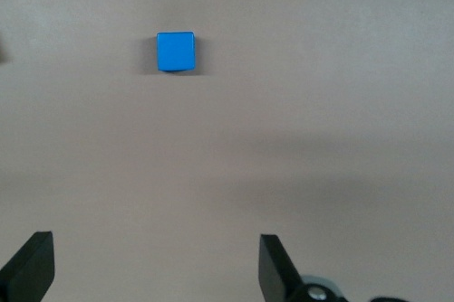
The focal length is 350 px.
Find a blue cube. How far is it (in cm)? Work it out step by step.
Position in the image: (176, 51)
Edges: (175, 31), (177, 72)
Size in pixels = √((177 − 175)² + (72 − 31)²) = 41 px
Actual size ≈ 5.3 cm
Distance = focal length × actual size ÷ size in pixels = 350 × 5.3 ÷ 41 = 45.2 cm
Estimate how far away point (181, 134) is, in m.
0.531
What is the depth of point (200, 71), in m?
0.518
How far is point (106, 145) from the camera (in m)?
0.531
